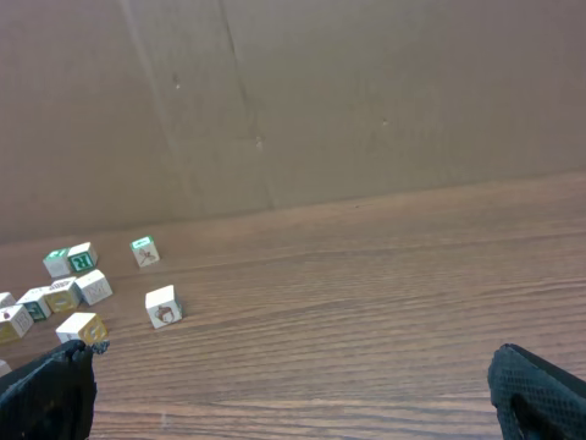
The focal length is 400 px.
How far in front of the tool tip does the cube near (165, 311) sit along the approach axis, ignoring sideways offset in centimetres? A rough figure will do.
27 centimeters
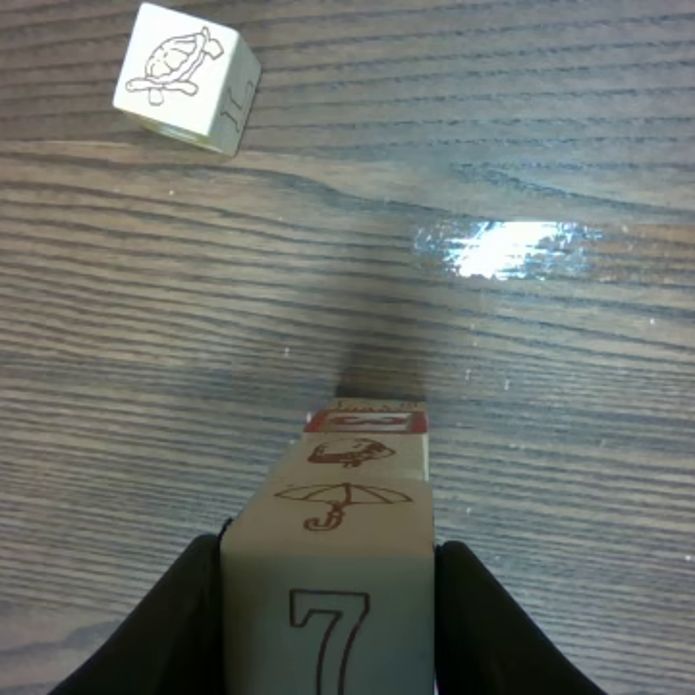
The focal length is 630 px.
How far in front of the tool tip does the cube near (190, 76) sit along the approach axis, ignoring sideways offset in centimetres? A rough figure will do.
12 centimeters
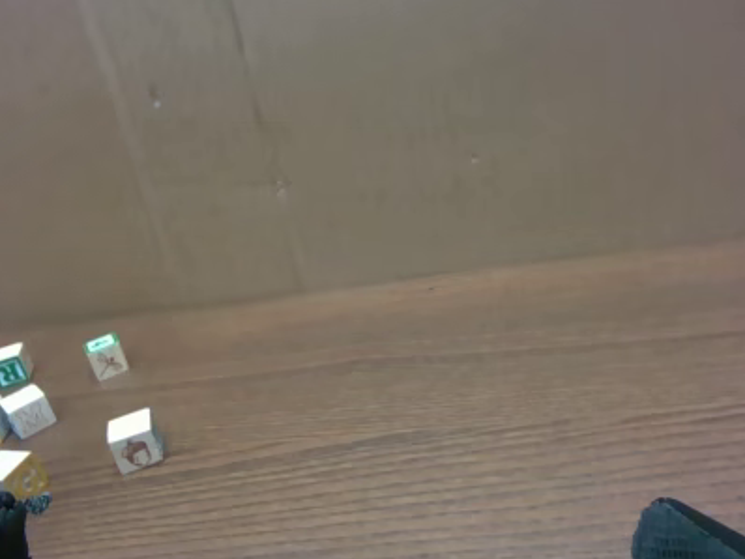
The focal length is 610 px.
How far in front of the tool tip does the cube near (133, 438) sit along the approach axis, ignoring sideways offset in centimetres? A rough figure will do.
27 centimeters
